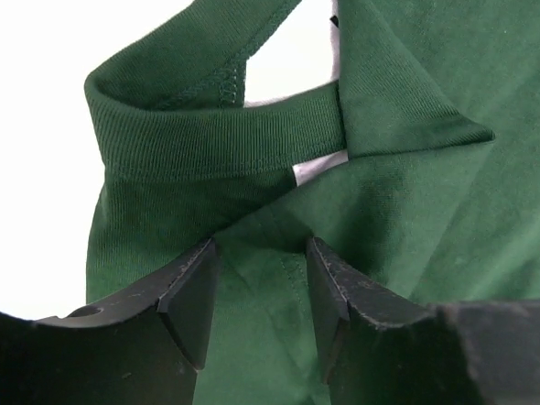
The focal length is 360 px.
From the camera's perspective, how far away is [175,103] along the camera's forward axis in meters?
0.119

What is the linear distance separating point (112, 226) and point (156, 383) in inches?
2.84

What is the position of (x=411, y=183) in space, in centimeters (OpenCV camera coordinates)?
(5.1, -0.7, 12.7)

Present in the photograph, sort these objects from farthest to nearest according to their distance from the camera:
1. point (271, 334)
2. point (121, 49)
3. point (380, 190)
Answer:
1. point (271, 334)
2. point (380, 190)
3. point (121, 49)

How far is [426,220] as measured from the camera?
13.3cm

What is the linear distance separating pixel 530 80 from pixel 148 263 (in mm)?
164

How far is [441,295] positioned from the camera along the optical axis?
17.4 cm

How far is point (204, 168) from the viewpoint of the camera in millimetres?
127

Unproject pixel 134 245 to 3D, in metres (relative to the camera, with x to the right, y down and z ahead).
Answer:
(-0.053, 0.017, 0.141)

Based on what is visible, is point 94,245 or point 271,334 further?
point 271,334

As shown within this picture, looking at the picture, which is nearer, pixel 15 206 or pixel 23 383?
pixel 23 383

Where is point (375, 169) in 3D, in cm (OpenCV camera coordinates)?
(3.8, -1.2, 12.9)

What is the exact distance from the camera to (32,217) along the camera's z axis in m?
0.131

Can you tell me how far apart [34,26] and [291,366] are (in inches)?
7.49

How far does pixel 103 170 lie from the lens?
0.419 ft

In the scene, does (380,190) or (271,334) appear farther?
(271,334)

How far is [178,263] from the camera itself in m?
0.112

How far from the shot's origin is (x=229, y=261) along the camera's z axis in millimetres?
153

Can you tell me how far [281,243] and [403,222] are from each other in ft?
0.159

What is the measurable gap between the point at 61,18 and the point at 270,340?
162 mm

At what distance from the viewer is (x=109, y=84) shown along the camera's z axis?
11.0 centimetres

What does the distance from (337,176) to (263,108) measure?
0.037 meters

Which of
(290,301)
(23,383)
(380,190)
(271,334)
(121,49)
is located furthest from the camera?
(271,334)
